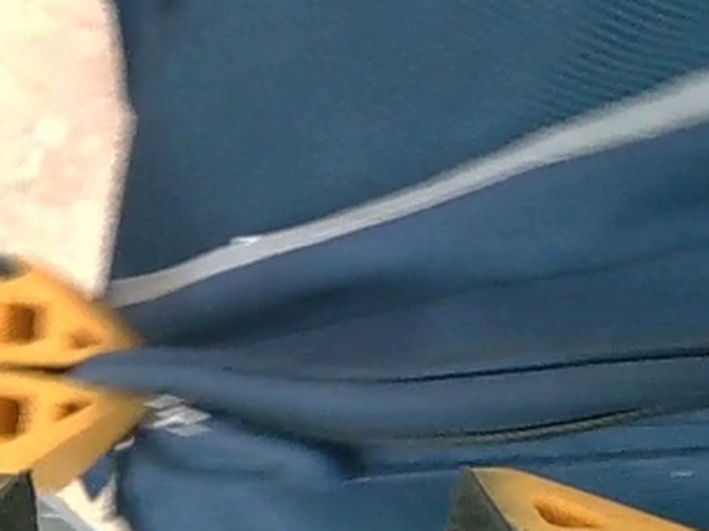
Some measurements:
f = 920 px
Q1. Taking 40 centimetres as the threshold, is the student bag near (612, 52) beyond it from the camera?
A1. nope

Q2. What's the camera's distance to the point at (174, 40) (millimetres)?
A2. roughly 272 millimetres

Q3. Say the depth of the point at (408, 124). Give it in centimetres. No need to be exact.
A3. roughly 21 centimetres

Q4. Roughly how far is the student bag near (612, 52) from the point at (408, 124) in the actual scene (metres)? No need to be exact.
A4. roughly 0.05 metres

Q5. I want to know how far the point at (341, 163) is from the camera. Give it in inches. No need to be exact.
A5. roughly 9 inches

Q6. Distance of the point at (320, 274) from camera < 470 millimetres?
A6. yep

